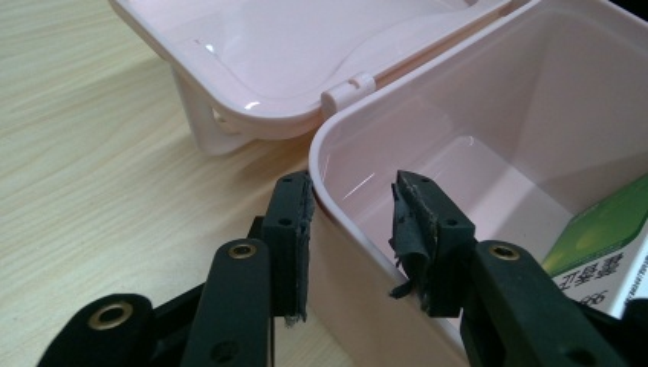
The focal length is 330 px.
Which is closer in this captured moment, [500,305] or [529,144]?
[500,305]

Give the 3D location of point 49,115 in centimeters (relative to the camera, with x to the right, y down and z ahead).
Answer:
(-20.3, -5.0, 24.4)

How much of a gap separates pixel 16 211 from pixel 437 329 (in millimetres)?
251

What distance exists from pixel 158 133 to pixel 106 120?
0.041 m

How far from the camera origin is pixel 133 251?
0.660 feet

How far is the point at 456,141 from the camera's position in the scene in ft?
0.913

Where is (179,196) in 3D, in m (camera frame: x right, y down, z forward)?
(-0.097, 0.009, 0.225)

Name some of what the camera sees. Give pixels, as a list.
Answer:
- green-and-white carton [604, 245]

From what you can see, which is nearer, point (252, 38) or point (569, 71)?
point (252, 38)

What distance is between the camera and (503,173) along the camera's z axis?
0.269 m

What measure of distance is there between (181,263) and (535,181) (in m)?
0.272

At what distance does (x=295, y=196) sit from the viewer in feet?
0.286

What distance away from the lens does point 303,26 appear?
7.80 inches

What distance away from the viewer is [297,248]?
7.6 cm

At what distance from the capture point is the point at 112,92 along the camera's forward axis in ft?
0.864

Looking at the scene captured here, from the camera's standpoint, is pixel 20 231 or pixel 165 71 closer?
pixel 20 231

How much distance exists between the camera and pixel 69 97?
0.255m

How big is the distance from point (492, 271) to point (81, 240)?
0.226 metres
